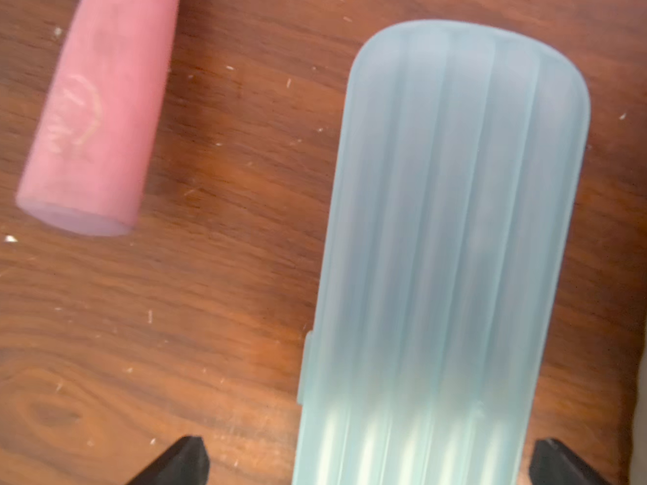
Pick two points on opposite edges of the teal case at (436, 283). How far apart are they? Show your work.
Actual span ≈ 8.3 cm
Edge pixels: (322, 265), (552, 303)
Span in the image = √((552 - 322)² + (303 - 265)²) = 233 px
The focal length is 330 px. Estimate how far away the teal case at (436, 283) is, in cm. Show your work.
Distance = focal length · actual span / span in the image = 330 · 8.3 / 233 = 11.8 cm
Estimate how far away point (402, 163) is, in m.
0.113
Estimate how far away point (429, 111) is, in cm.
11.2
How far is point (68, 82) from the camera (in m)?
0.090
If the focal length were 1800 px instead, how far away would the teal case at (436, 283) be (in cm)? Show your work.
Distance = focal length · actual span / span in the image = 1800 · 8.3 / 233 = 64.1 cm
